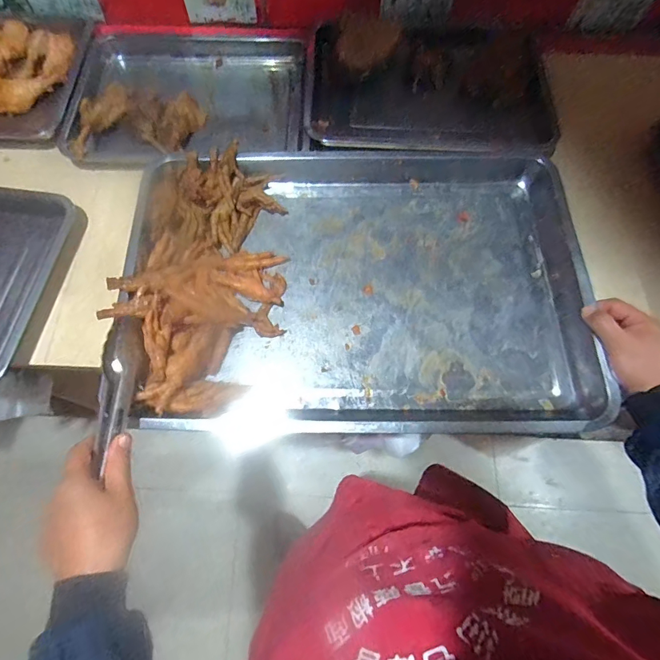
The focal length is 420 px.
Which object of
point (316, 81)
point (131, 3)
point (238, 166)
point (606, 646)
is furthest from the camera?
point (131, 3)

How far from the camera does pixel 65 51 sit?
0.663m

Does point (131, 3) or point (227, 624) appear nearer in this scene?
point (131, 3)

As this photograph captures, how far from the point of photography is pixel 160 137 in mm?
617

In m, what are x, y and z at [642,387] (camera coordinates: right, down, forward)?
(0.339, 0.059, 0.481)

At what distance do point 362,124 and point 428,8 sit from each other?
247 mm

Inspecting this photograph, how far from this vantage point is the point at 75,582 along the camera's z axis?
0.332 metres

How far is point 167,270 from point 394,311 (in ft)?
1.000

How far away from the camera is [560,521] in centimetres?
141.6

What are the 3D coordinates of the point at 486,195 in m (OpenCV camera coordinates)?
(0.231, -0.204, 0.624)

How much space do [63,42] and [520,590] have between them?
3.149 ft

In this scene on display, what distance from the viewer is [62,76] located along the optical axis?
2.172 feet

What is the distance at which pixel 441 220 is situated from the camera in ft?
2.022

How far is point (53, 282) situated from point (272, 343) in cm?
32.0

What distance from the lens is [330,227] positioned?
606mm

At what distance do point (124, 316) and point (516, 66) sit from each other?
2.279 feet

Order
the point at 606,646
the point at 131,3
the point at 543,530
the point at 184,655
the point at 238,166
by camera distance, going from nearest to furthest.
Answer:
the point at 606,646 → the point at 238,166 → the point at 131,3 → the point at 184,655 → the point at 543,530

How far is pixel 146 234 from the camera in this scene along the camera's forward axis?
545 mm

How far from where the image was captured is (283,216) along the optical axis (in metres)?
0.607

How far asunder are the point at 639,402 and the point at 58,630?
1.879ft

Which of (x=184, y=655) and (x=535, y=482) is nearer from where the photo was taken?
(x=184, y=655)

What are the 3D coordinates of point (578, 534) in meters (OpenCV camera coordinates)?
(0.742, 0.607, 1.347)

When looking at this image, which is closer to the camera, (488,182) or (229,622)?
(488,182)
